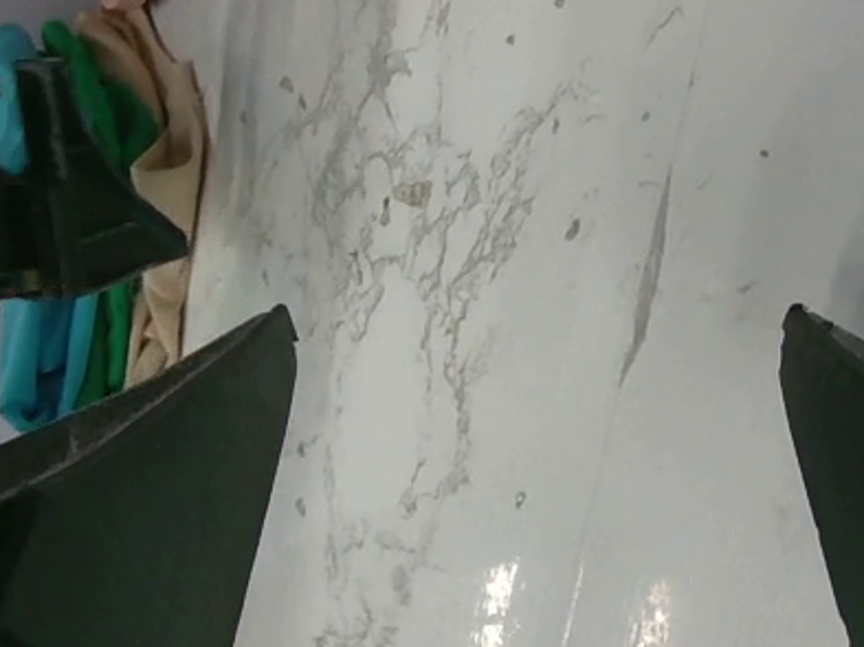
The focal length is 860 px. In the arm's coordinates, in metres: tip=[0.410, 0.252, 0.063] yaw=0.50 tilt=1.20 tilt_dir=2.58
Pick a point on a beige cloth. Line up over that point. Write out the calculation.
Beige cloth: at (168, 172)
Where the gripper would land: (723, 323)
Error right in the image ≈ -0.370 m
Error up in the image ≈ 0.071 m
Image right, in the arm's axes = (cos(yaw), sin(yaw)) = (cos(0.50), sin(0.50)) = (0.878, 0.479)
Image up, in the arm's axes = (-sin(yaw), cos(yaw)) = (-0.479, 0.878)
Move = error right · image right + error up · image up = -0.370 · (0.878, 0.479) + 0.071 · (-0.479, 0.878) = (-0.359, -0.115) m
Target = tip + move = (0.410, 0.252) + (-0.359, -0.115) = (0.051, 0.137) m
Length of the move = √((-0.359)² + (-0.115)²) = 0.377 m
Lined up to begin with (within 0.02 m)? 0.377 ≥ 0.02, so no
